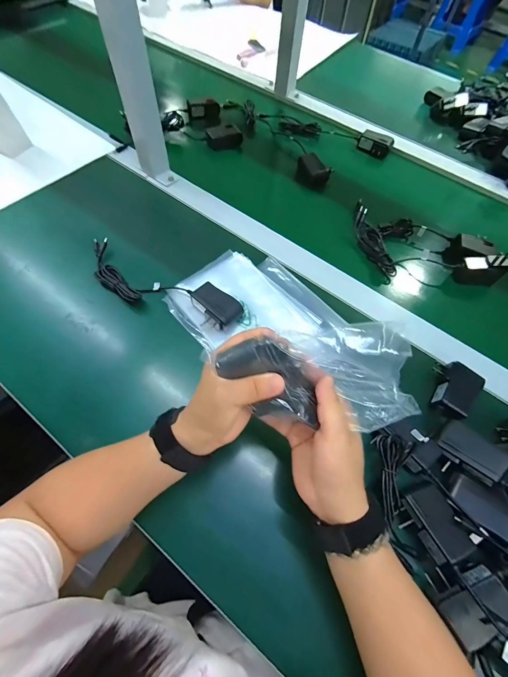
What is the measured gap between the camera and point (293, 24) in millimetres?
663

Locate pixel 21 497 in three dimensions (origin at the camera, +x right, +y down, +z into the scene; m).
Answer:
(-0.221, 0.152, 0.286)

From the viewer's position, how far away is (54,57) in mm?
1069

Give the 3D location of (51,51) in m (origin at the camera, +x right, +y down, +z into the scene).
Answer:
(-0.703, -0.996, 1.042)

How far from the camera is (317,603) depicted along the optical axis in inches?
11.97

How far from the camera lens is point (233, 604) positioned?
0.309m

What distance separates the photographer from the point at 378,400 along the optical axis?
0.265 metres

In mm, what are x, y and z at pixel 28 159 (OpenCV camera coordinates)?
(-479, -381, 638)

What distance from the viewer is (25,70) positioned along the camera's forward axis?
1.027 metres

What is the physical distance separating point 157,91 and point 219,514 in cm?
138.8

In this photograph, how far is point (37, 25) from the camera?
0.974 meters

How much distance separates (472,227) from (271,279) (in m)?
0.574

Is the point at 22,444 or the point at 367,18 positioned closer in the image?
the point at 22,444

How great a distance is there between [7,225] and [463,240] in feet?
2.614

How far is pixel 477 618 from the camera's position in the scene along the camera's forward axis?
0.278m

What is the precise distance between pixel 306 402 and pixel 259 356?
0.056 meters

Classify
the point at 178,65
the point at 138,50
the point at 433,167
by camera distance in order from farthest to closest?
the point at 178,65, the point at 433,167, the point at 138,50

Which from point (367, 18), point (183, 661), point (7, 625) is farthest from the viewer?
point (367, 18)

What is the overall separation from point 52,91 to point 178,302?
130.1 cm

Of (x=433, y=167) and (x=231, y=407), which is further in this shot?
(x=433, y=167)

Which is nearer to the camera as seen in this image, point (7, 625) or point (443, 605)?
point (7, 625)

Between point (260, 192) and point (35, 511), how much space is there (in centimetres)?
76.5

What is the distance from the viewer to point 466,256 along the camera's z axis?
513 millimetres
